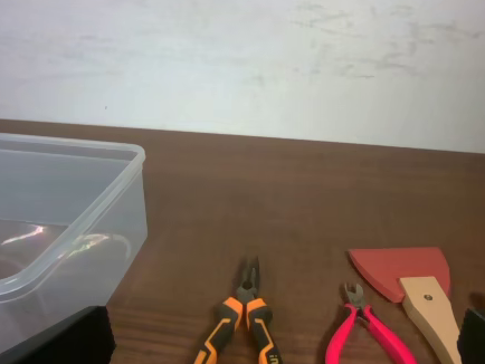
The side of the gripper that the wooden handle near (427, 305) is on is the right.
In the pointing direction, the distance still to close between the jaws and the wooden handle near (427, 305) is 6 in.
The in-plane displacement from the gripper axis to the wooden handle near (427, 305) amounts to 5 in to the right and 6 in down.
